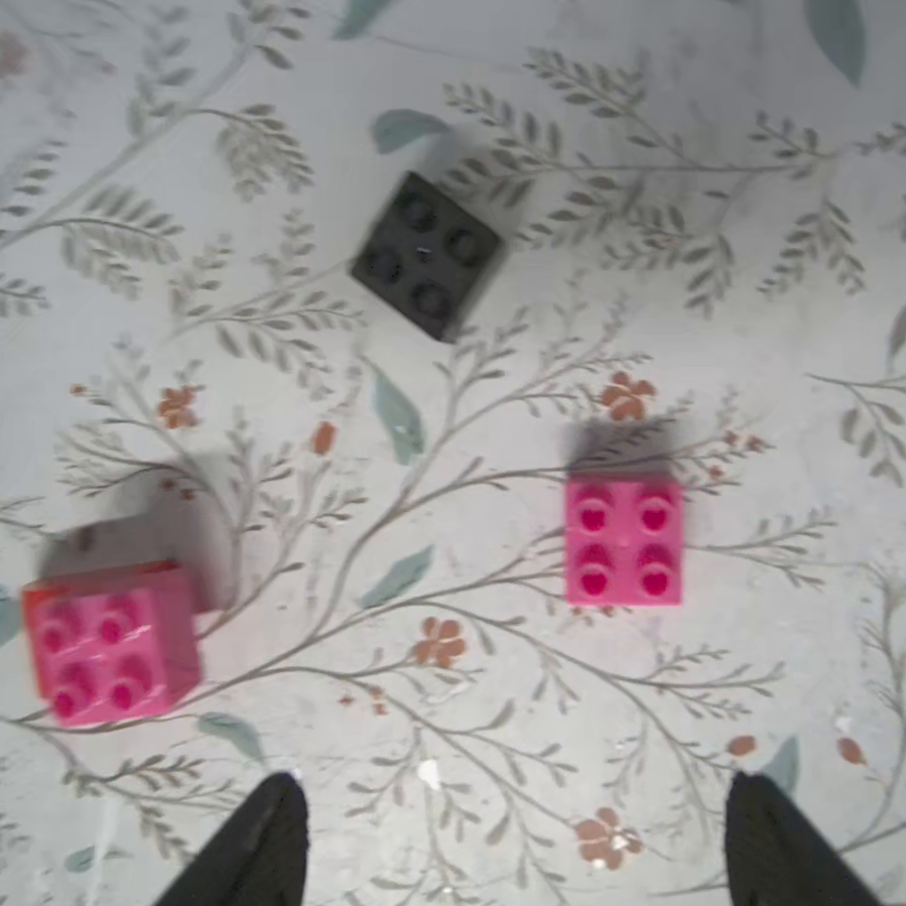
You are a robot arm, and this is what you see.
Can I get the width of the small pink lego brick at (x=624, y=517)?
about 3.1 centimetres
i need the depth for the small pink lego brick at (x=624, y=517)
about 18.4 centimetres
